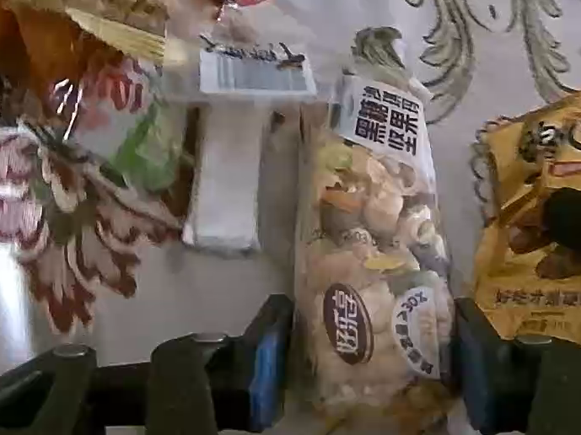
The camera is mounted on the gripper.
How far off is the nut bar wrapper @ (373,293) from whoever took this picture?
13.9cm.
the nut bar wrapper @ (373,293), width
3.7cm.
